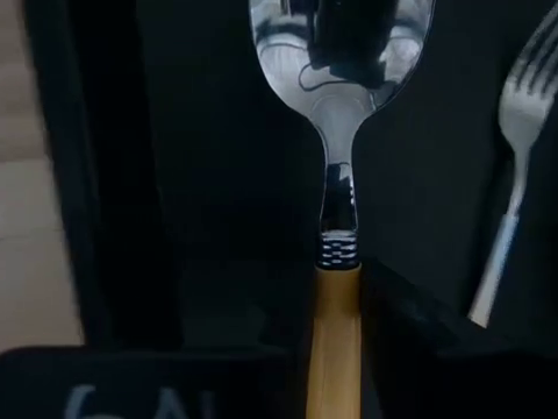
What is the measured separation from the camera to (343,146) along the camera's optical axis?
0.299ft

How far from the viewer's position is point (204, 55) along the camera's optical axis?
0.352ft

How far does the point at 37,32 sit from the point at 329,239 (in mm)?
89

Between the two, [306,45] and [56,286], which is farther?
[56,286]

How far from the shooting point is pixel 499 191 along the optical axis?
5.28 inches

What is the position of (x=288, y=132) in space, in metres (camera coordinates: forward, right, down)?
(0.116, 0.003, -0.024)

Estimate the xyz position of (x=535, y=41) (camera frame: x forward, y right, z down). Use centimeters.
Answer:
(12.8, 9.2, -6.0)

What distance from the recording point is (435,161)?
127mm

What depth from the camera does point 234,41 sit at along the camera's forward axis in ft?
0.356

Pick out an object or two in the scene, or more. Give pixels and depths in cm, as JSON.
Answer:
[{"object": "silver-bowled spoon", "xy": [338, 175], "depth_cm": 9.4}]

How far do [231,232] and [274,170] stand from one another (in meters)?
0.023

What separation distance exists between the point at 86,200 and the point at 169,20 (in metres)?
0.054

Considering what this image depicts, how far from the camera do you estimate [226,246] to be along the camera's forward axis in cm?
11.7

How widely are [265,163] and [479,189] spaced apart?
0.079 metres

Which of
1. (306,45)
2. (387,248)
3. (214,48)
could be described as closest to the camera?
(306,45)

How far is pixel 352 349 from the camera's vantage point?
0.335 feet

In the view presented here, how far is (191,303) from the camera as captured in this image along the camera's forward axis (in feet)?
0.384

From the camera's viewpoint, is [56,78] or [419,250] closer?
[56,78]
